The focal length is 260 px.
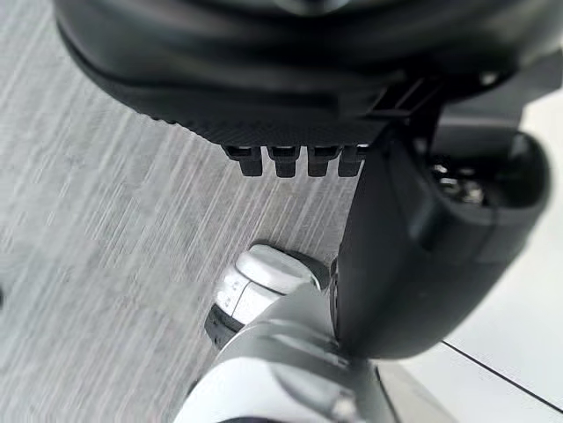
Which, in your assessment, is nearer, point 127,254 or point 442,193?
point 442,193

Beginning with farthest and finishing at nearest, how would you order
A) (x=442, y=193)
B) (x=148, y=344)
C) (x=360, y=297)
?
(x=148, y=344) → (x=360, y=297) → (x=442, y=193)

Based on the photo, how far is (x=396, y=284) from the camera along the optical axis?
6.1 cm

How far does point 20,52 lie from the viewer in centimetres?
61.1

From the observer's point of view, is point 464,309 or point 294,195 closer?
point 464,309

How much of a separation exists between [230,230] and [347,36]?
58.5 cm

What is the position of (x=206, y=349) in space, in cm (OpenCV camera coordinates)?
(-19.7, 28.0, 59.8)

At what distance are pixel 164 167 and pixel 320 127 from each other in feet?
2.085

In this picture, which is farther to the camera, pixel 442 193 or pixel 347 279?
pixel 347 279

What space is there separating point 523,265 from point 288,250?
1.333 ft

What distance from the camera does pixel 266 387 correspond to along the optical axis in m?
0.083

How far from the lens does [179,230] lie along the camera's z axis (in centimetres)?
60.5

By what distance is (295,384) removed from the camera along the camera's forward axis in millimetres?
82

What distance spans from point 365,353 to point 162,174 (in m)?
0.635

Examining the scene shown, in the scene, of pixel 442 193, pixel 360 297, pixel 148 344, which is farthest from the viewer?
pixel 148 344

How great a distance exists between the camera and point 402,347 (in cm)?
7.8

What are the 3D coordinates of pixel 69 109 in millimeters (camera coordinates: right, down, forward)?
(-519, -268, 609)

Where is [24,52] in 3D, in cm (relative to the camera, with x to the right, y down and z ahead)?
(-64.8, -41.5, 61.1)

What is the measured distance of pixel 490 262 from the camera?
52 millimetres

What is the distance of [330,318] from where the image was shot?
4.60 inches

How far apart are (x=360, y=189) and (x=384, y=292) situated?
0.027m

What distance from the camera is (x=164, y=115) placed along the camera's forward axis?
0.201 feet

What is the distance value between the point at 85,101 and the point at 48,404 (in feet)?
2.305
